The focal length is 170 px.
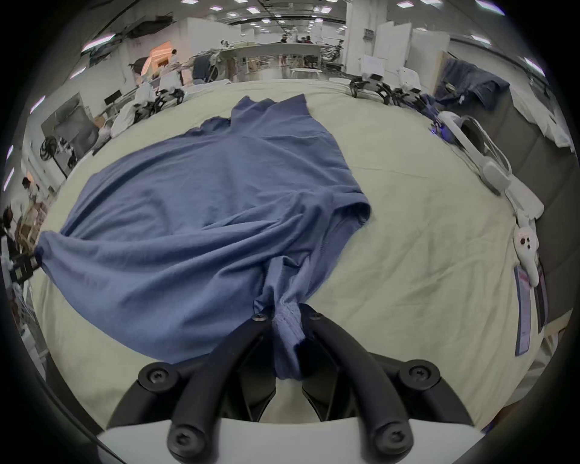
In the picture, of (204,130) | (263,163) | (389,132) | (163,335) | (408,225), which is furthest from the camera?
(389,132)

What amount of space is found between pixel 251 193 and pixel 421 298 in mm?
186

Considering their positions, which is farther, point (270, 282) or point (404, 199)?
point (404, 199)

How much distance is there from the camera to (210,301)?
105mm

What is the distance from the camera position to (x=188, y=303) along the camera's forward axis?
10.4 cm

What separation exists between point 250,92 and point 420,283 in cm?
65.8

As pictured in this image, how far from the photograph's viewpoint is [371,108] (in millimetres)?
362

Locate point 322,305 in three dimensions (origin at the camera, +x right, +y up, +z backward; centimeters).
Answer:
(2.4, -5.3, -11.6)

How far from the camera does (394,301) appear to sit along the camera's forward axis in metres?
0.114

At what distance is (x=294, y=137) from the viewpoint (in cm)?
21.8

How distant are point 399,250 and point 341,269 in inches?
2.46

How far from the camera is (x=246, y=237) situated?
0.413ft

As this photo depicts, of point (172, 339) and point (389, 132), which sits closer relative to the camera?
point (172, 339)

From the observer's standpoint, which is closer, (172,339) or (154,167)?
(172,339)

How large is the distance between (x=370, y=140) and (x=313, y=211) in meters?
0.215

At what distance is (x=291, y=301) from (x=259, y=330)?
3.5 centimetres

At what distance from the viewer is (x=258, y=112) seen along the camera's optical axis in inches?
10.91

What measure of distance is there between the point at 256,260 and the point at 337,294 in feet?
0.214

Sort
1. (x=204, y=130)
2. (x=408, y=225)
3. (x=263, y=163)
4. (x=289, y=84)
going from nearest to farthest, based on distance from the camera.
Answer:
(x=408, y=225), (x=263, y=163), (x=204, y=130), (x=289, y=84)

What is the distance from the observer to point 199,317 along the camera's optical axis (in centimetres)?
10.0

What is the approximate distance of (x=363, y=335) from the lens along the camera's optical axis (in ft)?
0.337

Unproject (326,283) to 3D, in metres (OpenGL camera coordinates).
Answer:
(0.027, -0.039, -0.125)

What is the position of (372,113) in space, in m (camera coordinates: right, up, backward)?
(0.212, 0.307, -0.339)
